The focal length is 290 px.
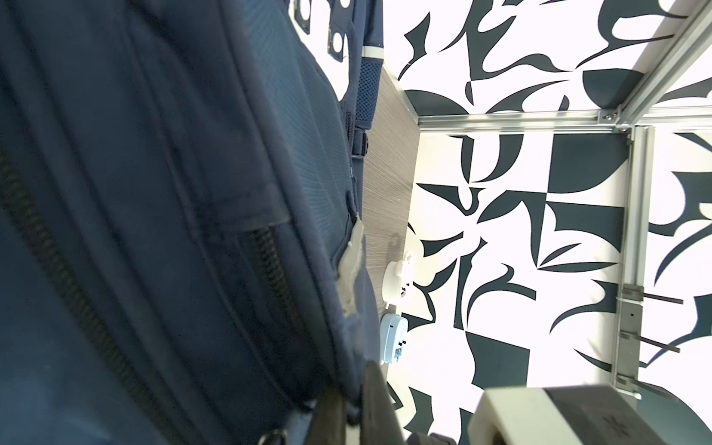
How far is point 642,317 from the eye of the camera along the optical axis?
553 mm

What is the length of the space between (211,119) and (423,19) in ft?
1.647

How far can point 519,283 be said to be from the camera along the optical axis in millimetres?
668

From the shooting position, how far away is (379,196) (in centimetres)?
55.5

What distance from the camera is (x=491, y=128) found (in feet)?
2.366

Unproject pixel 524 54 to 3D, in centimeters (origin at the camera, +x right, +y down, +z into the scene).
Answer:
(29.1, -27.2, 50.2)

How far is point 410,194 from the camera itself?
28.65 inches

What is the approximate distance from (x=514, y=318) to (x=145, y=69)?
761mm

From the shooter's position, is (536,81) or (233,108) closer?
(233,108)

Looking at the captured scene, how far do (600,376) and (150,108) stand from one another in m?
0.807

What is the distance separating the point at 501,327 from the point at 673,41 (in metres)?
0.545

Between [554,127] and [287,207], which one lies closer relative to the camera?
[287,207]

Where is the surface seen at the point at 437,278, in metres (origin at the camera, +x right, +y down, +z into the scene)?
(0.208, 0.133, 0.747)

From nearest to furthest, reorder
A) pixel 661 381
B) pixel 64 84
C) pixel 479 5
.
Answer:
pixel 64 84
pixel 479 5
pixel 661 381

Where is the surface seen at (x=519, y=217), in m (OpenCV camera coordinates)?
(0.379, -0.011, 0.682)

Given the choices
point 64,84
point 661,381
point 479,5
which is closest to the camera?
point 64,84

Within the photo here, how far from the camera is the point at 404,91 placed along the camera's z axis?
66.3 cm

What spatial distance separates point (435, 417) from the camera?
0.715 m

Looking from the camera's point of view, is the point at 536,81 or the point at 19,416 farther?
the point at 536,81

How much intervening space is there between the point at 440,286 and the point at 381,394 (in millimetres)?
707

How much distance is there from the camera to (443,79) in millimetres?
604

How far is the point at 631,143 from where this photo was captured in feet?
1.962

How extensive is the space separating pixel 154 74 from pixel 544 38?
1.888 feet
